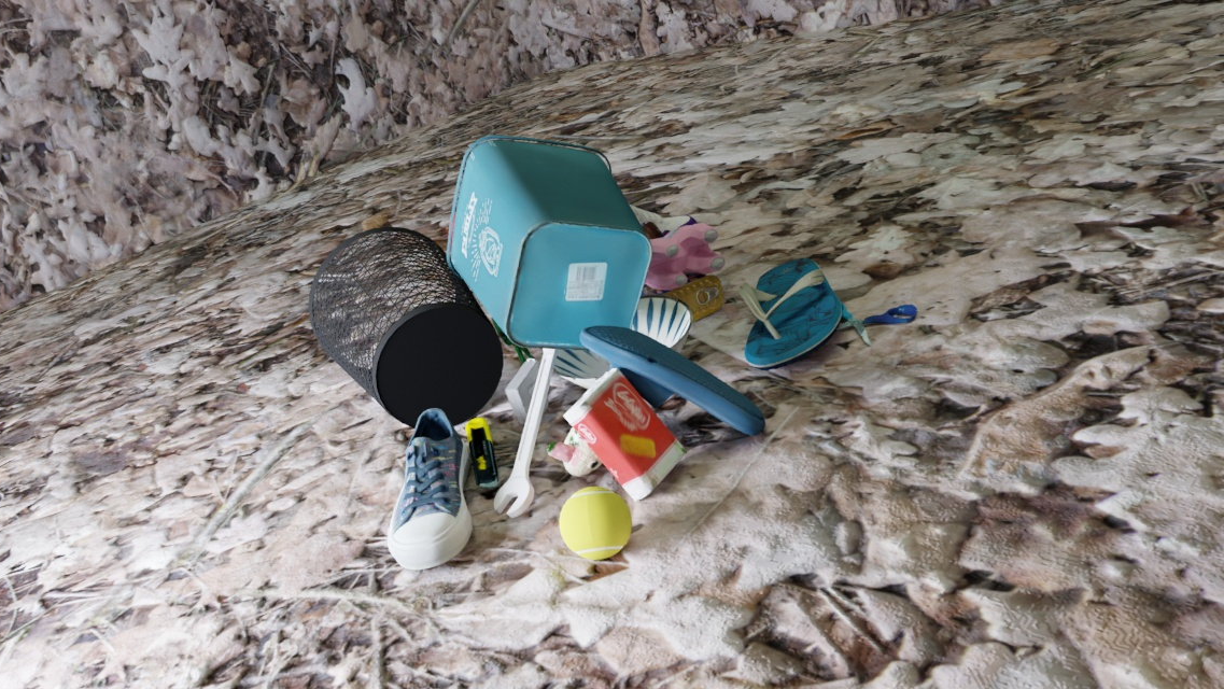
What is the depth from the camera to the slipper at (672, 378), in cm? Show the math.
Opposite edges: (585, 328), (753, 435)
Real size across the view ≈ 20.5 cm
Apparent size = √((753 − 585)² + (435 − 328)²) = 199 px
Focal length ≈ 990 px
Distance = focal length × real size / apparent size = 990 × 20.5 / 199 = 102.0 cm
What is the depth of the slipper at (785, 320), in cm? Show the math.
Opposite edges: (792, 259), (792, 360)
Real size across the view ≈ 12.4 cm
Apparent size = 360 − 259 = 101 px
Distance = focal length × real size / apparent size = 990 × 12.4 / 101 = 121.5 cm
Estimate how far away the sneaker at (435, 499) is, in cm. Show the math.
Opposite edges: (441, 409), (405, 569)
Real size across the view ≈ 17.1 cm
Apparent size = √((441 − 405)² + (569 − 409)²) = 164 px
Distance = focal length × real size / apparent size = 990 × 17.1 / 164 = 103.2 cm
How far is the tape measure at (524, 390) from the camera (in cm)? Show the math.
Opposite edges: (534, 358), (516, 420)
Real size across the view ≈ 7.7 cm
Apparent size = √((534 − 516)² + (420 − 358)²) = 65 px
Distance = focal length × real size / apparent size = 990 × 7.7 / 65 = 117.3 cm
